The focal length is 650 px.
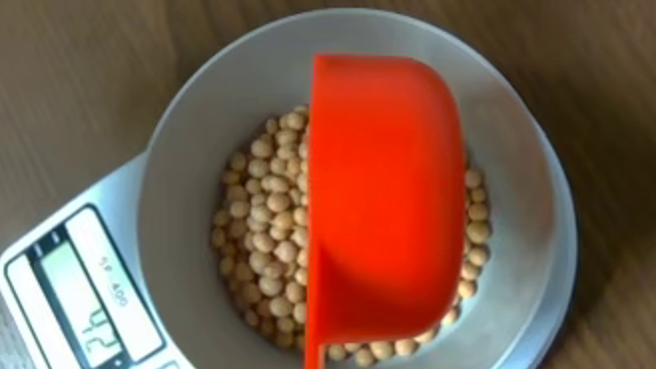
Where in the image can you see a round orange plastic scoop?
(387, 208)

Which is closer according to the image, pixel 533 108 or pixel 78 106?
pixel 533 108

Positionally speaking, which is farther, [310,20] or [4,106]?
[4,106]

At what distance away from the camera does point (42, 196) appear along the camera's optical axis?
29.0 centimetres

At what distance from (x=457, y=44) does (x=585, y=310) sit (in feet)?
0.404

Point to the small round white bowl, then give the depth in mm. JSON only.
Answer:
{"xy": [529, 180], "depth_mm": 180}

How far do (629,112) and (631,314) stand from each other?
7.6 cm

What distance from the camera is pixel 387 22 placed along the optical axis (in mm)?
186

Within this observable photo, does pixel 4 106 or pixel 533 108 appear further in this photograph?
pixel 4 106

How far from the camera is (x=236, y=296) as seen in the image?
21.6 cm

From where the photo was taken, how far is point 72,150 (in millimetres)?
290

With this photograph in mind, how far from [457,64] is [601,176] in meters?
0.099

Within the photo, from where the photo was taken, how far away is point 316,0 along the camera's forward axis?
280 mm

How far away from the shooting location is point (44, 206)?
289mm

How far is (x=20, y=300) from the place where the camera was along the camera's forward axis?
26.8cm

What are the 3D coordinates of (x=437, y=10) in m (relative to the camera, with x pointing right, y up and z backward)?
(0.044, 0.070, -0.269)

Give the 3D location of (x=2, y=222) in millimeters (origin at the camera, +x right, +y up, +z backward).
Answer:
(-150, -17, -292)

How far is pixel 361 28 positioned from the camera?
7.46 inches

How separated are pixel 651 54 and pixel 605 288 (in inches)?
3.55
